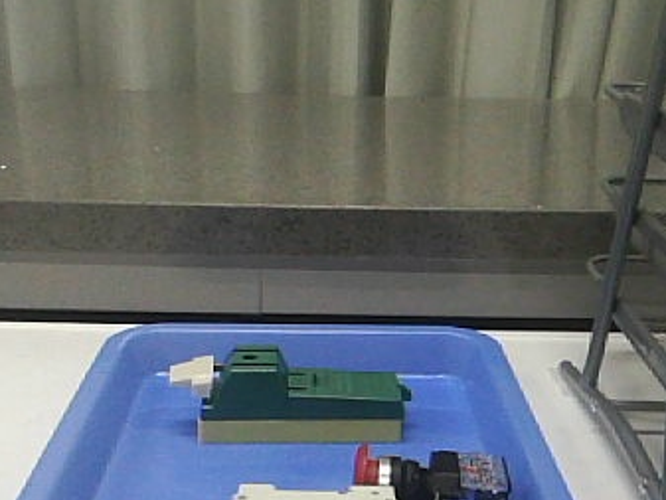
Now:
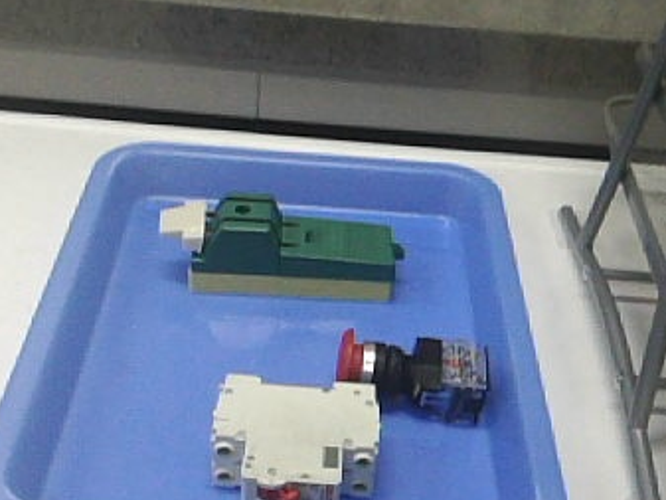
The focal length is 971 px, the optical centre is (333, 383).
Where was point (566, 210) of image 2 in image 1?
[566, 364]
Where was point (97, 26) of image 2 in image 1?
[110, 234]
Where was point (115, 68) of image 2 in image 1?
[126, 272]
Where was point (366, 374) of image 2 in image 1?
[383, 483]
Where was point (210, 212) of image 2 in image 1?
[218, 365]
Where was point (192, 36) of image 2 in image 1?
[198, 237]
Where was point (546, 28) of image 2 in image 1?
[524, 209]
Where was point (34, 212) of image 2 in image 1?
[46, 391]
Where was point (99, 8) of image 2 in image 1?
[112, 217]
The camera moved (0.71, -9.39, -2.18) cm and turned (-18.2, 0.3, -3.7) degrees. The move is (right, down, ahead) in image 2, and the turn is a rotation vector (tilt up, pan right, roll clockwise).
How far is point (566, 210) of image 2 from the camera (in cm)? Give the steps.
In image 1: (566, 364)
Lens distortion: small
Corrected for the turn = (566, 364) rotated by (18.2, -0.3, 3.7) degrees = (585, 59)
Shift in y = 59 - 210 = -151 px
Pixels from centre = 59 - 383 = -324 px
Depth = (focal length × move down - pixels from centre × move ahead) / shift = (971 × (-9.39) - (-324) × (-2.18)) / (-151) = (-9117.69 - 706.32) / (-151) = -9824.01 / (-151) = 65.1 cm
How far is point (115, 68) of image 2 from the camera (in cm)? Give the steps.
In image 1: (126, 272)
Lens distortion: small
Corrected for the turn = (126, 272) rotated by (18.2, -0.3, 3.7) degrees = (119, -80)
Shift in y = -80 - 68 = -148 px
Pixels from centre = -80 - 383 = -463 px
Depth = (focal length × move down - pixels from centre × move ahead) / shift = (971 × (-9.39) - (-463) × (-2.18)) / (-148) = (-9117.69 - 1009.34) / (-148) = -10127.03 / (-148) = 68.4 cm
